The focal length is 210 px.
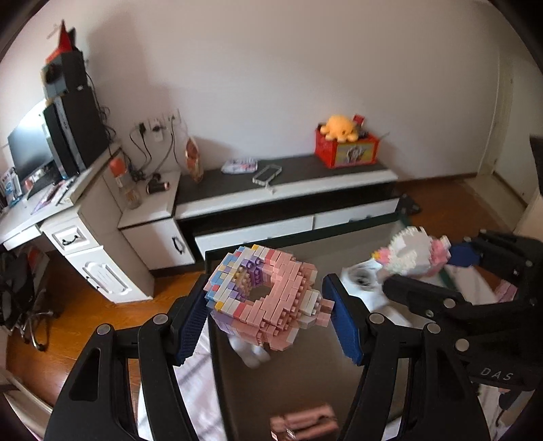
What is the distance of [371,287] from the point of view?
0.193m

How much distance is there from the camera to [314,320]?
88mm

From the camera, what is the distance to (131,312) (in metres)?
0.923

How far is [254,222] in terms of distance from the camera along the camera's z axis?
983mm

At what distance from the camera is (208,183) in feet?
3.342

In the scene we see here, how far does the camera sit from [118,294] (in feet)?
2.911

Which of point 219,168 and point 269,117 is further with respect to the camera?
point 219,168

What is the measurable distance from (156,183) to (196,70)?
59.9 cm

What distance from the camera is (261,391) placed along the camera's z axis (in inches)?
6.33

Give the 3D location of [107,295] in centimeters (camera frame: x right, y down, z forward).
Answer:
(-89.9, 41.2, 87.9)

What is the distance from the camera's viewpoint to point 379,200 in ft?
3.453

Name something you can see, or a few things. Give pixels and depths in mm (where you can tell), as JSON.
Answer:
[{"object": "box", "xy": [311, 370], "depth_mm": 175}, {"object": "ring", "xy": [268, 299]}]

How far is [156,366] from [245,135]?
44.62 inches

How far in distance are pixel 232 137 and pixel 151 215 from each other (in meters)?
0.582

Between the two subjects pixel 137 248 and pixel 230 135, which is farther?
pixel 230 135

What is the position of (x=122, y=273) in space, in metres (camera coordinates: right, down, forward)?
(-0.669, 0.233, 0.786)

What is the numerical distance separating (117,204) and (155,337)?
40.40 inches

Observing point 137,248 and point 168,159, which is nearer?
point 137,248
